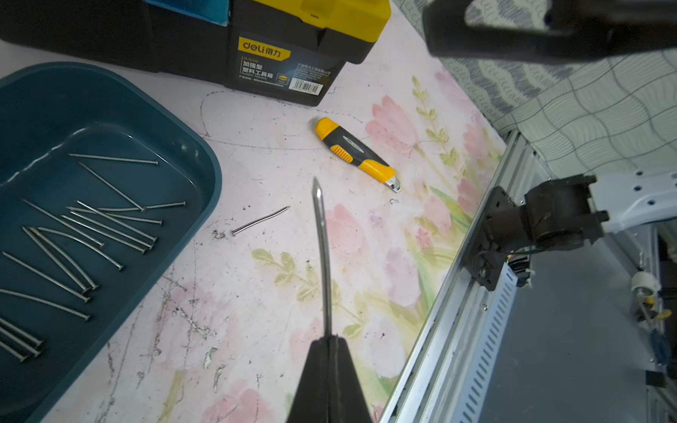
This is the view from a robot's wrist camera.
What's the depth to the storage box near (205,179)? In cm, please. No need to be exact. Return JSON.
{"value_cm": 25}
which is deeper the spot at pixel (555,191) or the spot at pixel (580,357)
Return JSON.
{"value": "spot at pixel (580,357)"}
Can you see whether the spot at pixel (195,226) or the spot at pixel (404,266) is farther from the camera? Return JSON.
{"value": "spot at pixel (404,266)"}
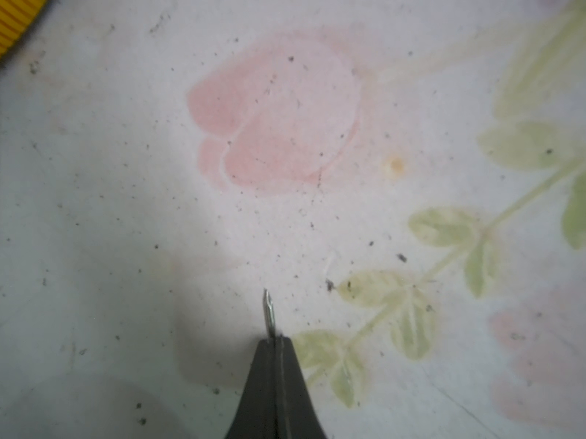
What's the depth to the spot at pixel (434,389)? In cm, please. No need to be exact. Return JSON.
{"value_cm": 10}
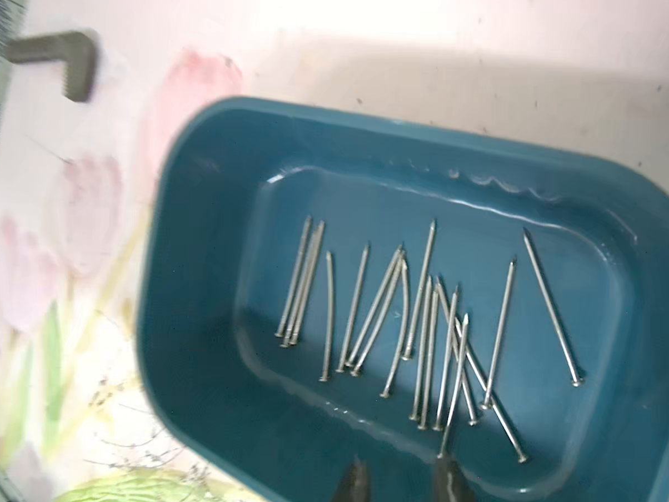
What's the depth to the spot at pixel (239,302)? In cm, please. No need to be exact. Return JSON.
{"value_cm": 26}
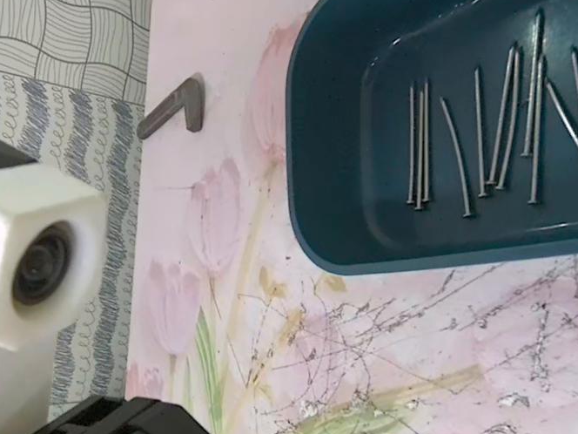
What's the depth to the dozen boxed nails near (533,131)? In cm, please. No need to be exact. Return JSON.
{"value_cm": 35}
